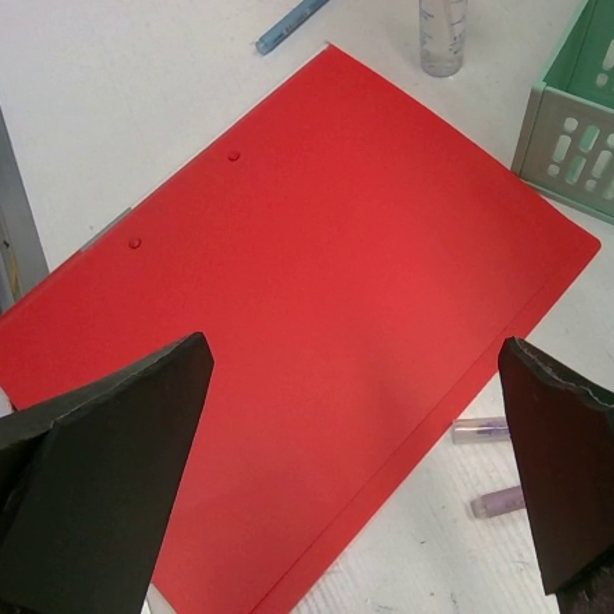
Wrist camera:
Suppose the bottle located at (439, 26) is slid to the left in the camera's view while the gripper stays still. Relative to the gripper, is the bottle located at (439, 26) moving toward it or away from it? Toward it.
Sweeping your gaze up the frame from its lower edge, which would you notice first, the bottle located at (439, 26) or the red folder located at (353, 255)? The red folder.
